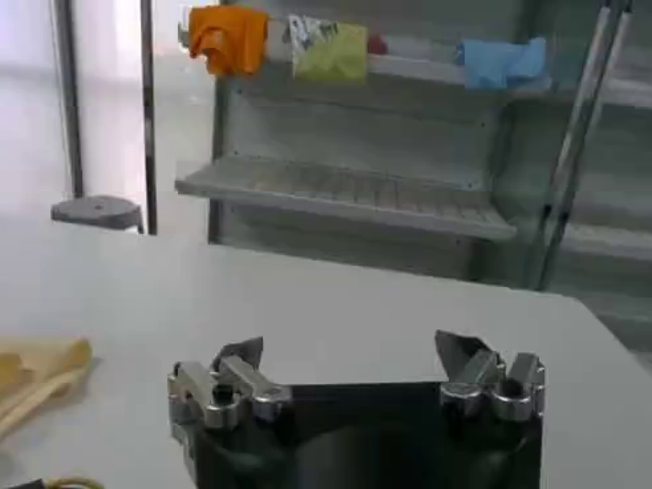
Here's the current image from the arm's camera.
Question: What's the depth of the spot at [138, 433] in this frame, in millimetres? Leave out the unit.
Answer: 306

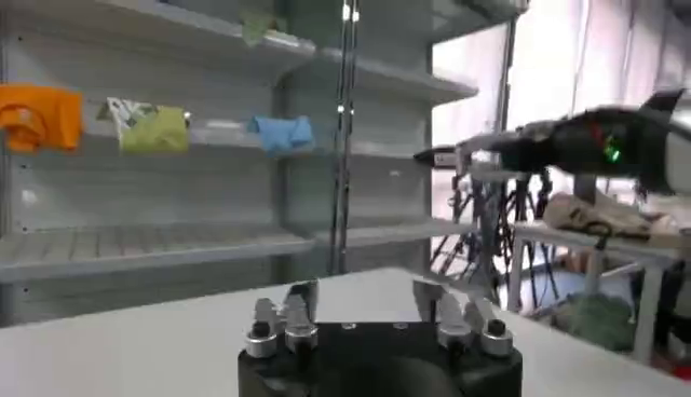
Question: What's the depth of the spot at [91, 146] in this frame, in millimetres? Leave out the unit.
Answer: 1186

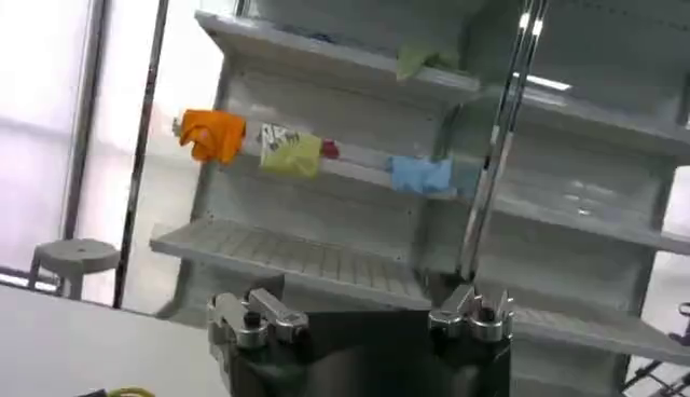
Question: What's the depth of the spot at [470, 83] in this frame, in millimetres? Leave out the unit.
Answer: 1095

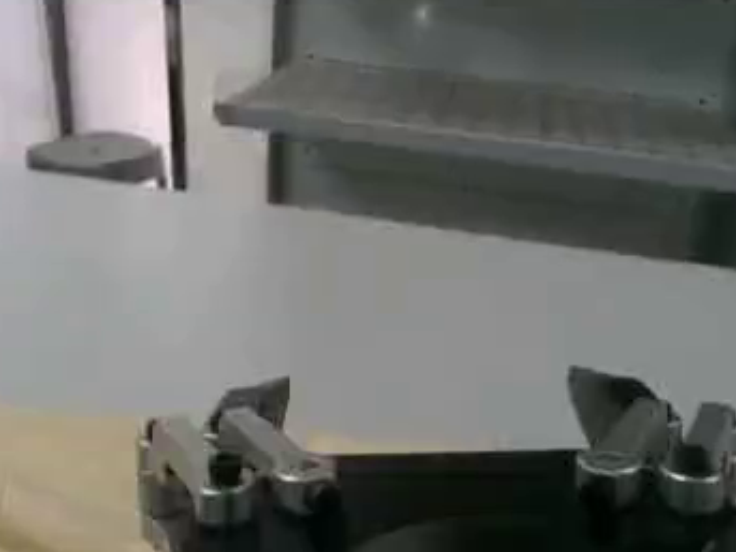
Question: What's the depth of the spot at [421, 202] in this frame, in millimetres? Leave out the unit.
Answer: 1521

